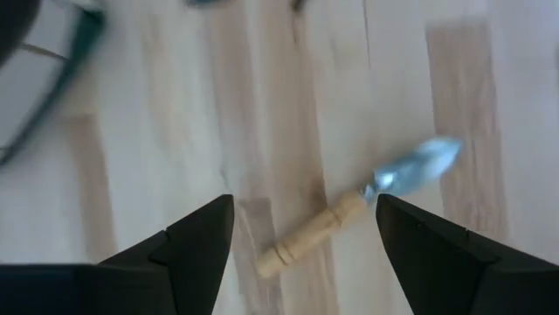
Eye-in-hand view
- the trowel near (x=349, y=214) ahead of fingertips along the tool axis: 10.6 cm
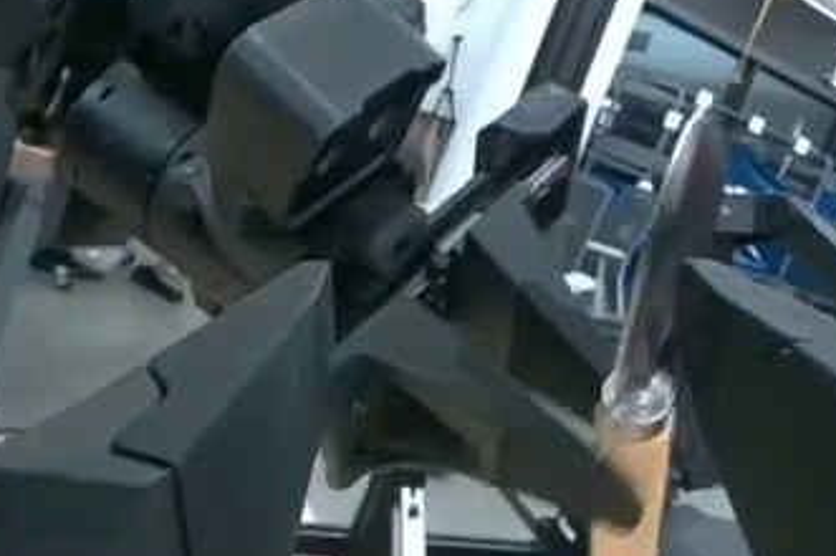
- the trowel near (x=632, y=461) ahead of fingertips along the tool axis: 5.5 cm
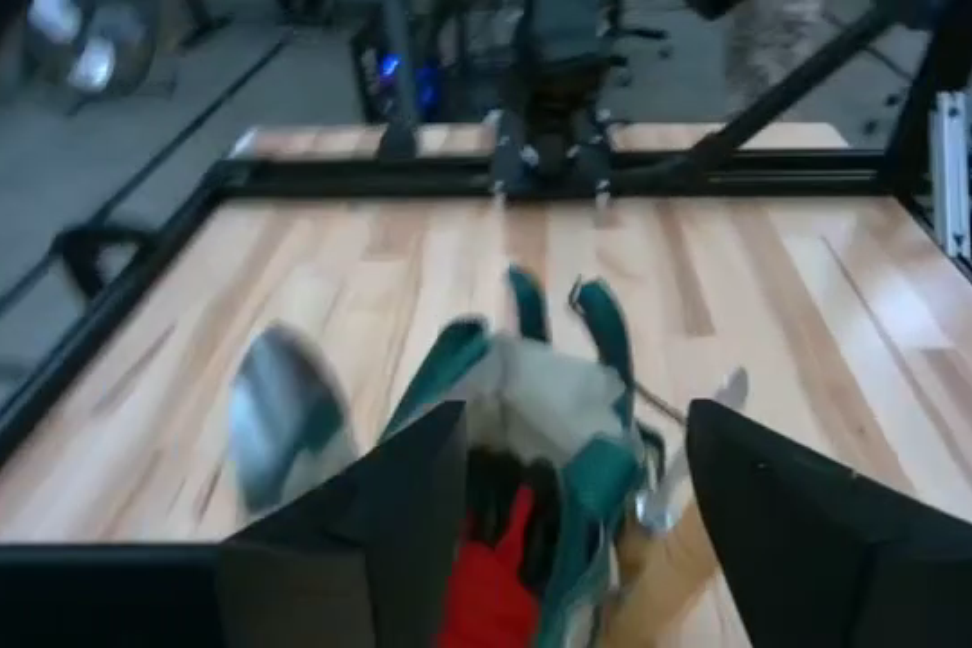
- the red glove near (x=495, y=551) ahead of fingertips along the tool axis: 11.2 cm
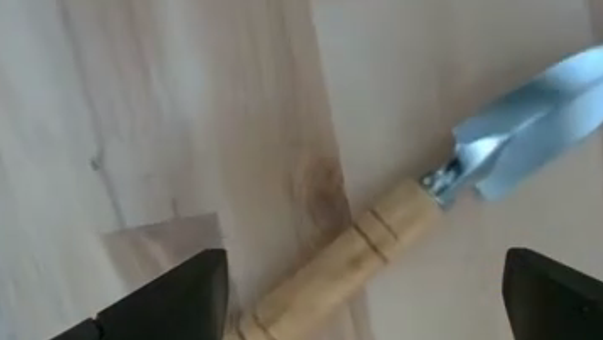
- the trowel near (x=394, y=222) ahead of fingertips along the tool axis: 7.6 cm
